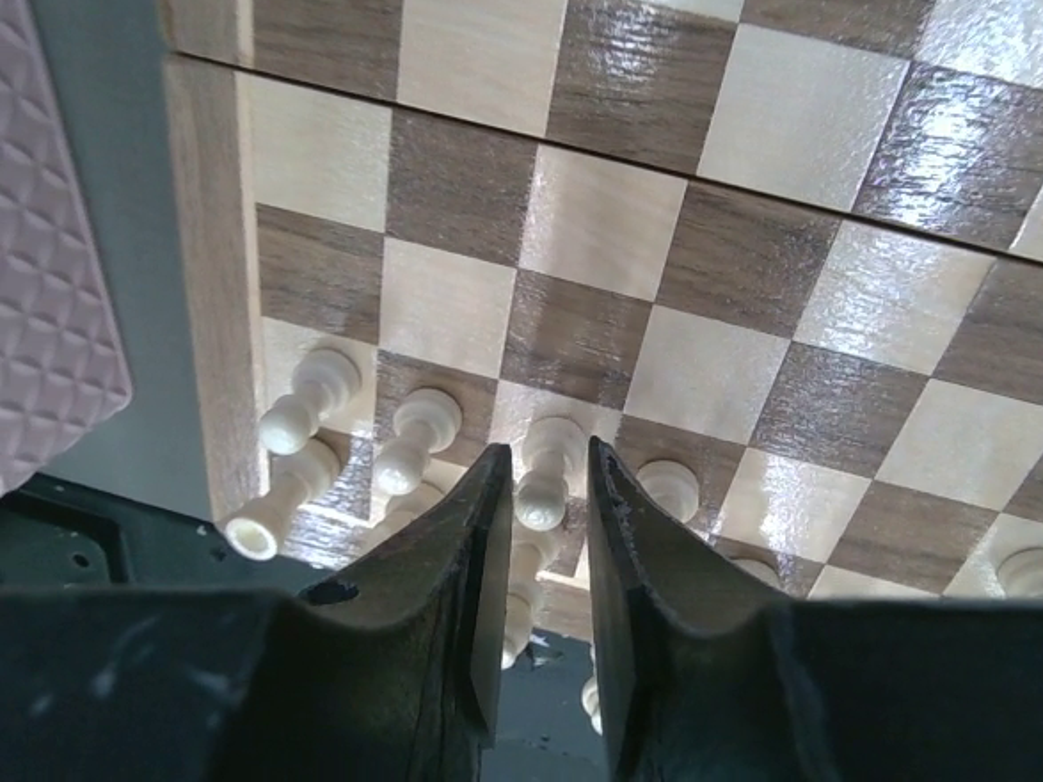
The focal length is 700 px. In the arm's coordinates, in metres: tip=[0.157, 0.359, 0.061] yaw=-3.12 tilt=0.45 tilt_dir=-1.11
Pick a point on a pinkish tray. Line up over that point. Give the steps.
Pinkish tray: pixel (64, 381)
Spot straight below the gripper: (570, 405)
Error right in the image ≈ -0.146 m
Error up in the image ≈ -0.010 m (measured in the arm's xy plane; from this camera angle, the point appears above the landing spot)
Image right, in the arm's axes = (cos(yaw), sin(yaw)) = (cos(-3.12), sin(-3.12)) = (-1.000, -0.022)
Image up, in the arm's axes = (-sin(yaw), cos(yaw)) = (0.022, -1.000)
Move = error right * image right + error up * image up = -0.146 * (-1.000, -0.022) + (-0.010) * (0.022, -1.000) = (0.146, 0.013) m
Goal = tip + move = (0.157, 0.359) + (0.146, 0.013) = (0.303, 0.372) m
Length of the move = sqrt(0.146^2 + 0.013^2) = 0.147 m
Lined up before the move (within 0.02 m)? 0.147 >= 0.02, so no
